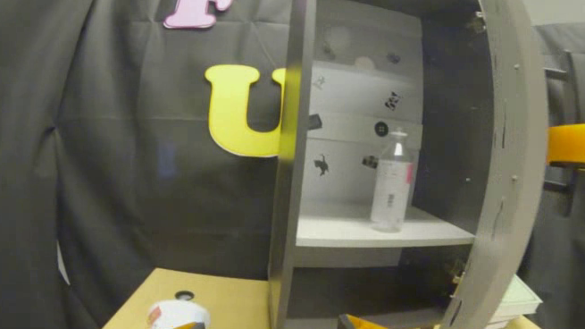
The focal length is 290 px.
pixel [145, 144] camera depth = 80.5 cm
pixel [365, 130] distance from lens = 71.9 cm
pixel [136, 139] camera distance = 80.2 cm
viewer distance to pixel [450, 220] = 55.7 cm
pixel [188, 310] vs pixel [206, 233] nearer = pixel [188, 310]
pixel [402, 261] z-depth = 71.0 cm
